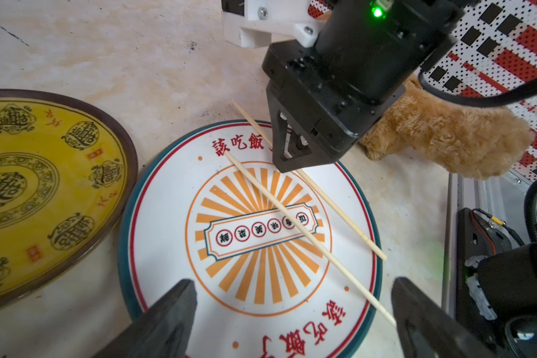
Q: Going 3 inches along the direction the fingers point: short of the sunburst plate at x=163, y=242 still?
A. Yes
B. No
A: B
Q: How far does the sunburst plate sit to either side of the jaws?
A. right by 3.5 inches
B. left by 3.5 inches
A: B
